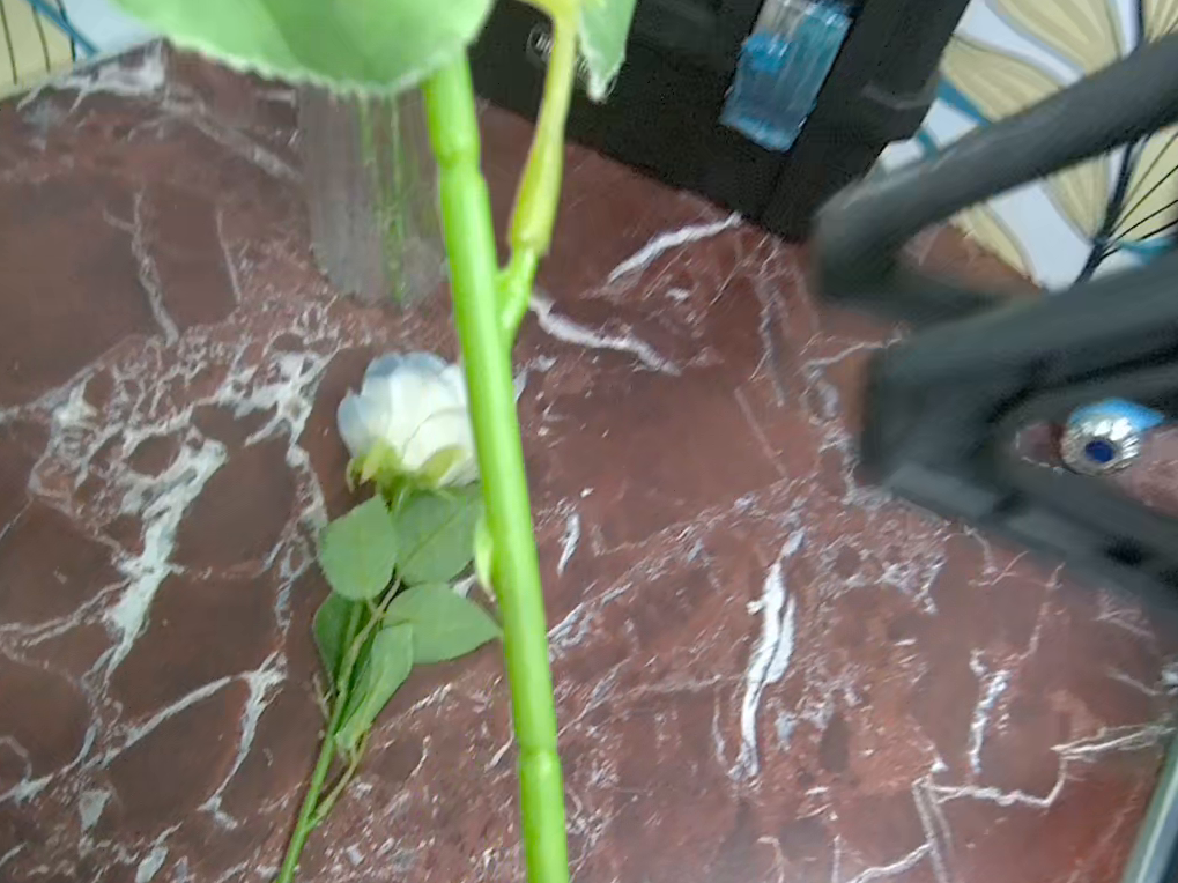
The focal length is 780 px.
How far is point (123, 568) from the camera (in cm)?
34.6
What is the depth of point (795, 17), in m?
0.417
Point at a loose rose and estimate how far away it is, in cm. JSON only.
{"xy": [412, 416], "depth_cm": 34.4}
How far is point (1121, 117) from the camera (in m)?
0.116
